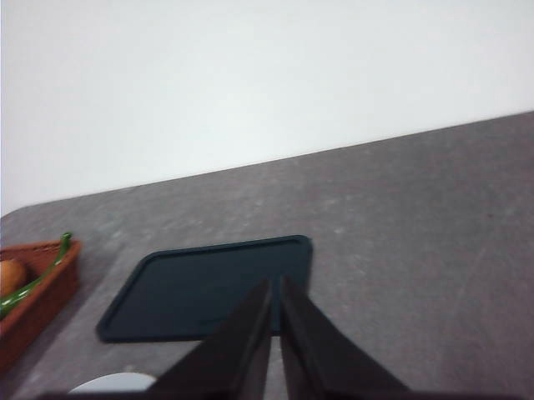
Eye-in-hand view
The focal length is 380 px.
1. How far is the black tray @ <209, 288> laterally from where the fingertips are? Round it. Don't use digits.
Left by eight centimetres.
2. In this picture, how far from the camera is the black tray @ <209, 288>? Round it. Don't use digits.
Forty-eight centimetres.
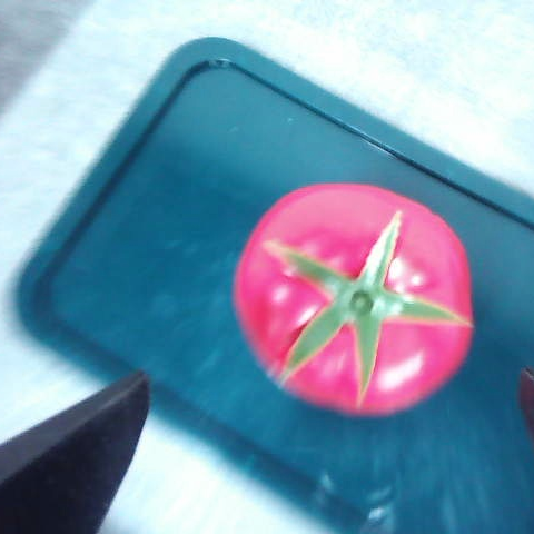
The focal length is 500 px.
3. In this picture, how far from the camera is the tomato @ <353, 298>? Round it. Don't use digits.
Fifteen centimetres.
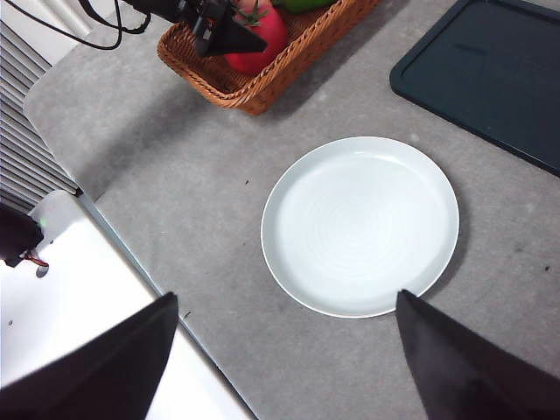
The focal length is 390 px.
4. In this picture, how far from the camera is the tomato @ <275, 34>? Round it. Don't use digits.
Forty-seven centimetres.
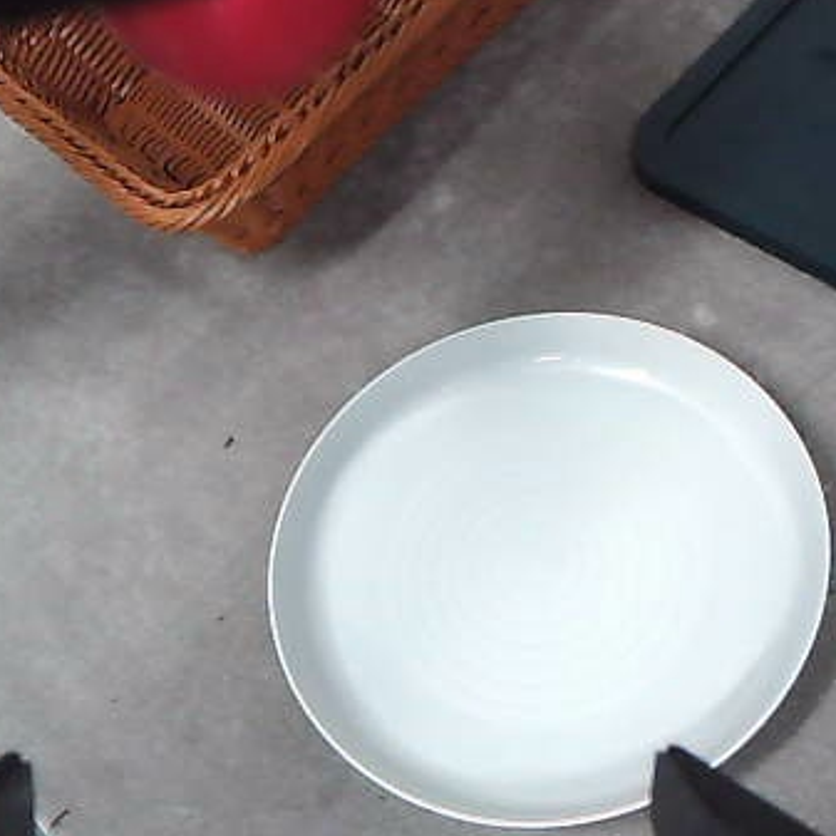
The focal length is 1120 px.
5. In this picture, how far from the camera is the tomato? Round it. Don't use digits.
Twenty-nine centimetres.
